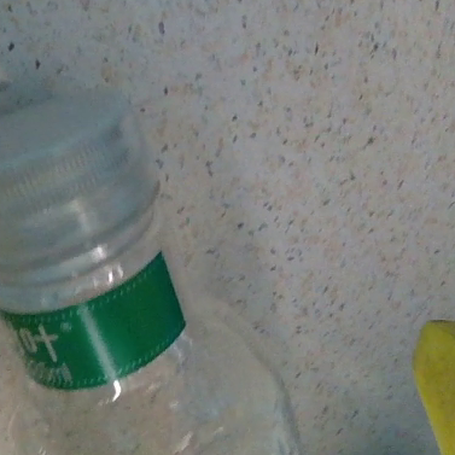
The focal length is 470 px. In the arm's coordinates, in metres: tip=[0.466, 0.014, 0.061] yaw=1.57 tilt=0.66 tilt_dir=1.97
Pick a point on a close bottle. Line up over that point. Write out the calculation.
Close bottle: pixel (45, 193)
Spot straight below the gripper: (180, 341)
Offset right in the picture ≈ -0.024 m
Offset up in the picture ≈ 0.034 m
Picture right, in the arm's axes = (cos(yaw), sin(yaw)) = (cos(1.57), sin(1.57)) = (0.001, 1.000)
Picture up, in the arm's axes = (-sin(yaw), cos(yaw)) = (-1.000, 0.001)
Move = offset right × picture right + offset up × picture up = -0.024 × (0.001, 1.000) + 0.034 × (-1.000, 0.001) = (-0.034, -0.024) m
New position = tip + move = (0.466, 0.014) + (-0.034, -0.024) = (0.432, -0.010) m
Length of the move = √((-0.034)² + (-0.024)²) = 0.042 m
Lined up before the move (within 0.02 m)? 0.042 ≥ 0.02, so no
